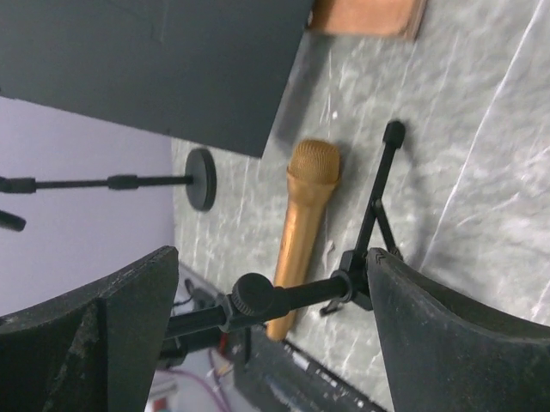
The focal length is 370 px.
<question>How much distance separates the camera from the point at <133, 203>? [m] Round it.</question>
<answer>0.80 m</answer>
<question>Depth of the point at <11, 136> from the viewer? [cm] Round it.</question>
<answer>68 cm</answer>
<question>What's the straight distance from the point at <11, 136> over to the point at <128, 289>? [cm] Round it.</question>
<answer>74 cm</answer>
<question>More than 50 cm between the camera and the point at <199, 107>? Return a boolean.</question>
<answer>false</answer>
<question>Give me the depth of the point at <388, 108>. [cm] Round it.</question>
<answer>29 cm</answer>
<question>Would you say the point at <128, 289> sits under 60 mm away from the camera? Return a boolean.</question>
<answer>false</answer>
